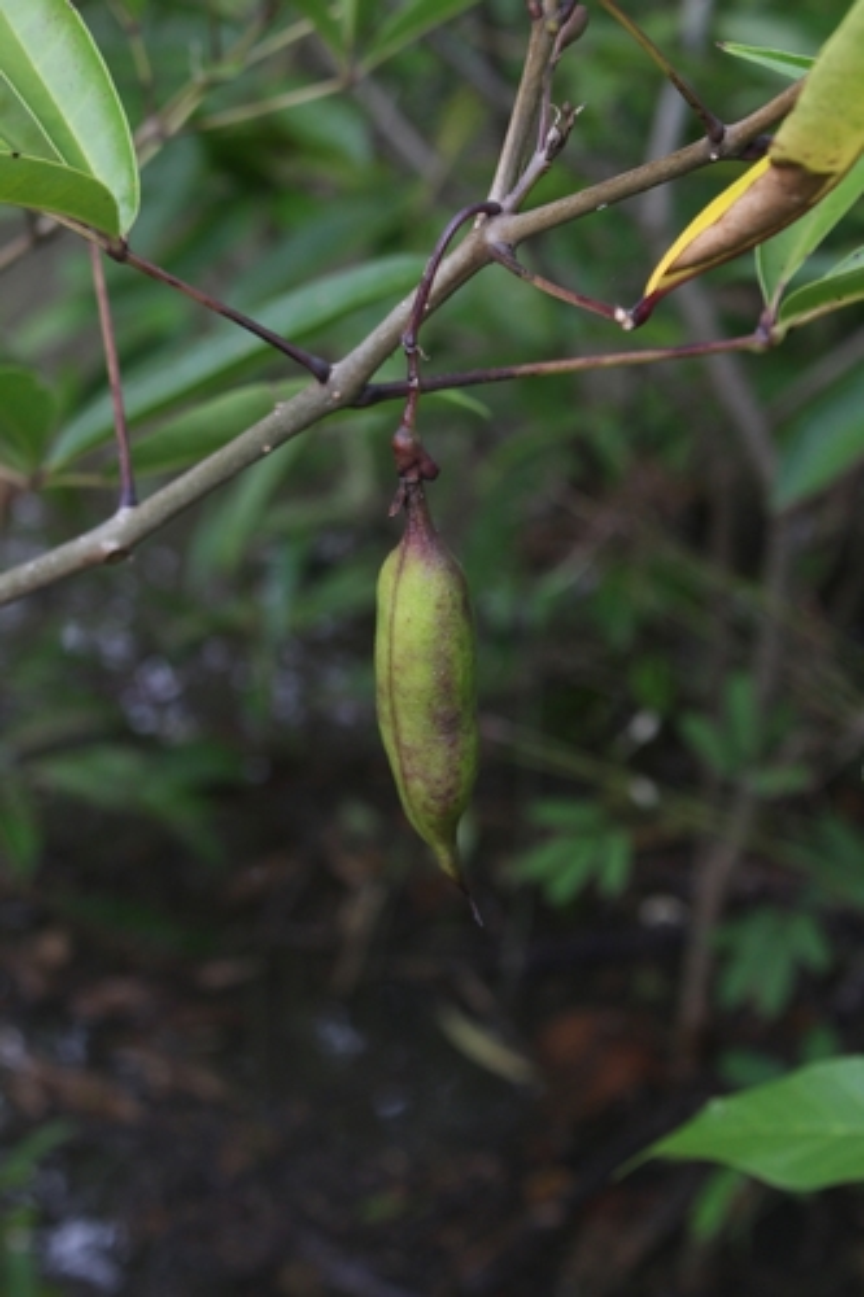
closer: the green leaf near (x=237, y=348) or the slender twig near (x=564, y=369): the slender twig
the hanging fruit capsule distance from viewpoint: 15.0 in
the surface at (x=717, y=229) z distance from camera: 14.5 in
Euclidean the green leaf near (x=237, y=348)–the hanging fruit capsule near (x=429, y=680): 6.3 in
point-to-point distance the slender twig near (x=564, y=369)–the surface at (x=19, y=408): 6.7 in
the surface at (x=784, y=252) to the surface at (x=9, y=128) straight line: 6.1 in
